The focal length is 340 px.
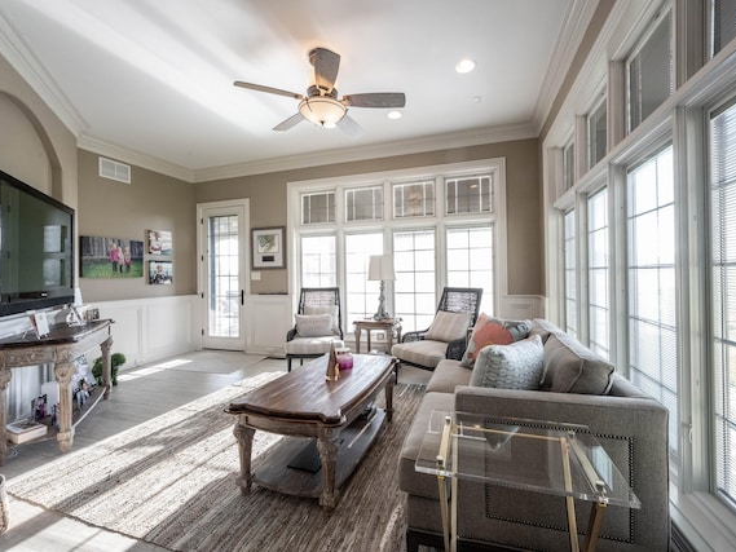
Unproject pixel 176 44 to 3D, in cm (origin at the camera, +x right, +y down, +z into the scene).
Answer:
(-148, -179, 264)

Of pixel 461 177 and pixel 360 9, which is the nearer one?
pixel 360 9

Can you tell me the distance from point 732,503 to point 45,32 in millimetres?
4651

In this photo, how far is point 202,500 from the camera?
1.90 meters

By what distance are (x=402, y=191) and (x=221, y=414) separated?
355cm

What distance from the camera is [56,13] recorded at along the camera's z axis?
7.56 ft

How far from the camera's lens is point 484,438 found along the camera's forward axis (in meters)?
1.32

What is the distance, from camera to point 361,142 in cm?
468

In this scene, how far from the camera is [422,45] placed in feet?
8.74

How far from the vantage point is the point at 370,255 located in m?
4.80

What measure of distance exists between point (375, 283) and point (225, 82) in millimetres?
3022

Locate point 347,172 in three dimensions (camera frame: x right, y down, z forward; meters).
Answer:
(-0.30, -1.52, 4.99)

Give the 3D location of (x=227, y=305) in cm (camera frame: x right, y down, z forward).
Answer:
(-239, 50, 578)

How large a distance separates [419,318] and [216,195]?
3.94 m

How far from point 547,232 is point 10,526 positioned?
183 inches

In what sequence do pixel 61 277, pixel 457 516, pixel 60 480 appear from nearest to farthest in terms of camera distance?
pixel 457 516 → pixel 60 480 → pixel 61 277

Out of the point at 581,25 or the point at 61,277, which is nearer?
the point at 581,25

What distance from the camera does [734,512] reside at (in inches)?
46.9

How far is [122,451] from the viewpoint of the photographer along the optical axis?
246cm

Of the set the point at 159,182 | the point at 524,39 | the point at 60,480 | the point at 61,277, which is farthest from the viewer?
the point at 159,182

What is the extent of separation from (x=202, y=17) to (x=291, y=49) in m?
0.63

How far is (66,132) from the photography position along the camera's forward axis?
369 cm

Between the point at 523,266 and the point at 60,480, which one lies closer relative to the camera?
the point at 60,480
